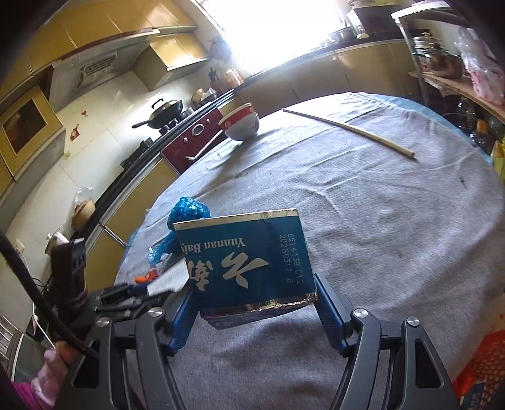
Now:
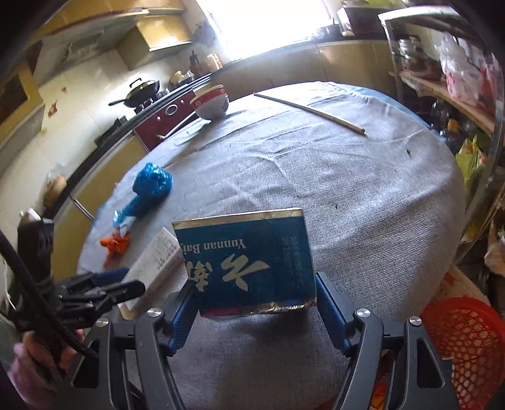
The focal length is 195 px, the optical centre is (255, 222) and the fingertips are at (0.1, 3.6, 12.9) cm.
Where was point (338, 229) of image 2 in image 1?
[404, 284]
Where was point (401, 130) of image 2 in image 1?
[451, 152]
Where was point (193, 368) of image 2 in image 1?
out of view
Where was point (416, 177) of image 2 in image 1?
[473, 214]
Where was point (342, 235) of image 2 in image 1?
[408, 291]
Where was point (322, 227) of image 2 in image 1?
[388, 281]
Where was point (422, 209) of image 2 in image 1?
[480, 253]
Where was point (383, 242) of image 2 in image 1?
[446, 295]
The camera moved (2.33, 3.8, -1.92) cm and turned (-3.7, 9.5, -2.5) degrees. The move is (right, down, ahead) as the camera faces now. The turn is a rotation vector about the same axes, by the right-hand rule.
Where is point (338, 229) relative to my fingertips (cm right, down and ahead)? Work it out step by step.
Match in image 1: (404, 284)
Lens distortion: too large to triangulate
Estimated depth ~ 15.0 cm
Right of the camera ~ 6.8 cm
Down from the camera ~ 0.6 cm
From the fingertips = (right, down, depth) - fingertips = (6.8, 0.6, 15.0) - (0.1, 3.6, 12.9) = (6.7, -3.0, 2.1) cm
Would closing now pinch that exact spot? no
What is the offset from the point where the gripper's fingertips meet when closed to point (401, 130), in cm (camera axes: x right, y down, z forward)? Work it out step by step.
Match in image 1: (451, 152)
Lens distortion: too large to triangulate
Estimated depth ~ 18.3 cm
Right of the camera ~ 19.4 cm
Down from the camera ~ -12.3 cm
From the fingertips = (right, down, depth) - fingertips = (19.4, -12.3, 18.3) - (0.1, 3.6, 12.9) = (19.3, -15.9, 5.4) cm
Would closing now pinch that exact spot? no
